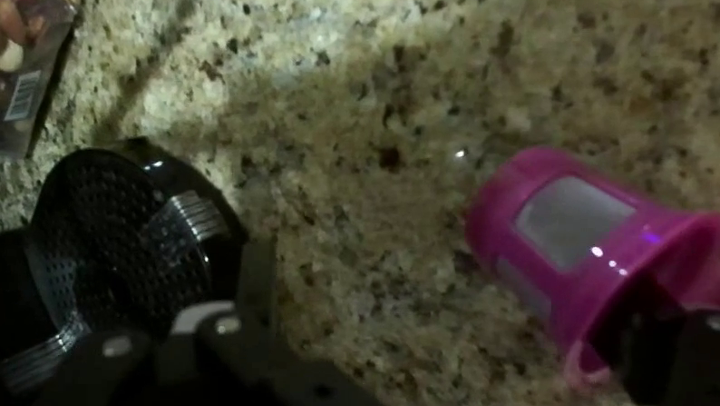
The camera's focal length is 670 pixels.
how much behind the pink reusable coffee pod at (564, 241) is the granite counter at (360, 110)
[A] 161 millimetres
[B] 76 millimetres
B

